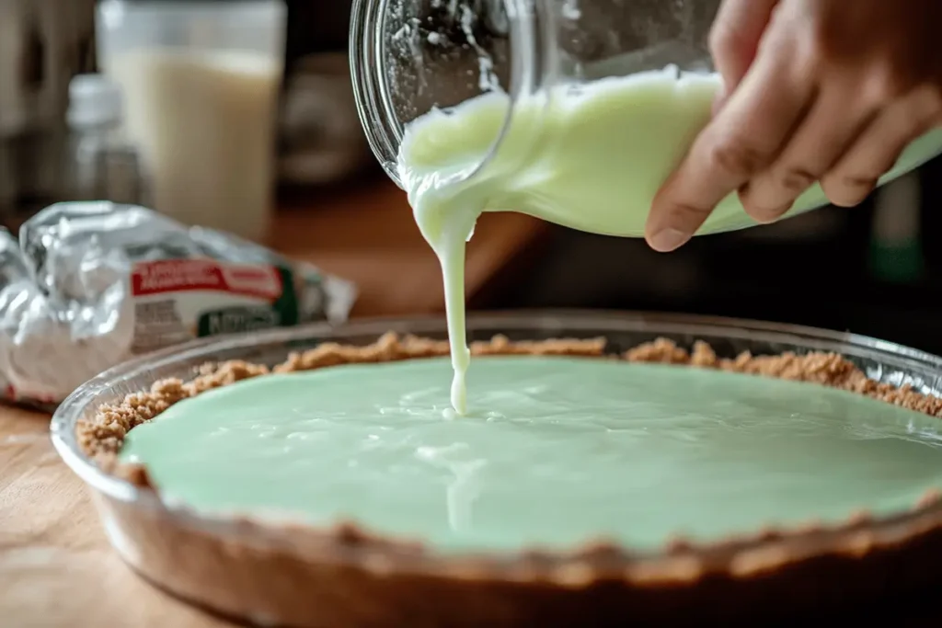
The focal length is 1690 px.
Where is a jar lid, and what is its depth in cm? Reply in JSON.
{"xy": [94, 102], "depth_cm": 122.5}
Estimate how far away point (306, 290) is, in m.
1.073
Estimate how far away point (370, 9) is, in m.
0.851
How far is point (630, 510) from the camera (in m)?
0.709
